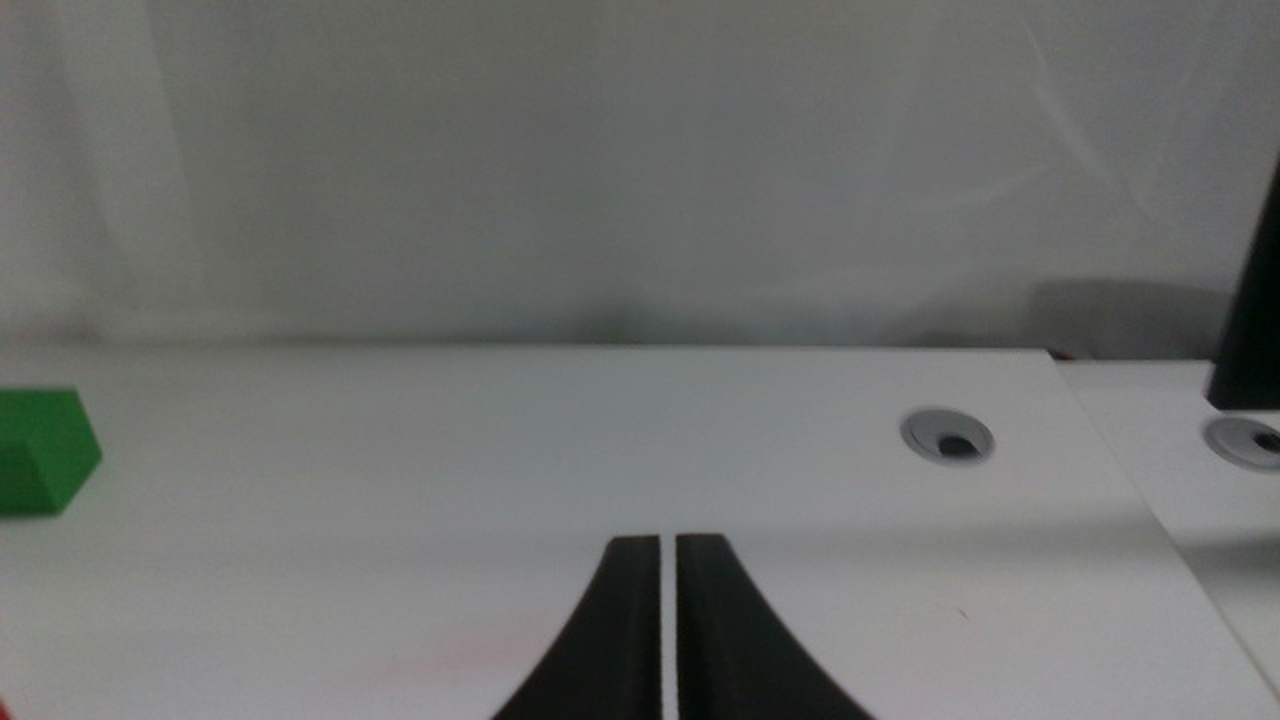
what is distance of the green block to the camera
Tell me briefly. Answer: Close to 19.6 inches.
